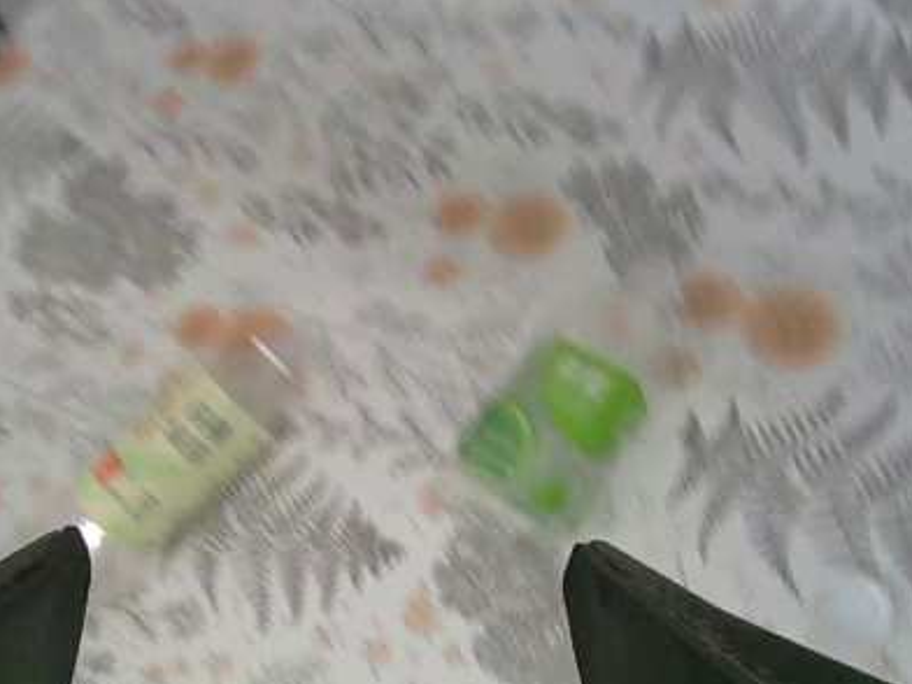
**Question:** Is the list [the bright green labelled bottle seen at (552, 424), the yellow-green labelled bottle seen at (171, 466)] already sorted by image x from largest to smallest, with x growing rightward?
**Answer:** yes

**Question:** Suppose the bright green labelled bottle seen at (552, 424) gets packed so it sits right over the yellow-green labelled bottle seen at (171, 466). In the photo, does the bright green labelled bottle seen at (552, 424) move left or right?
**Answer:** left

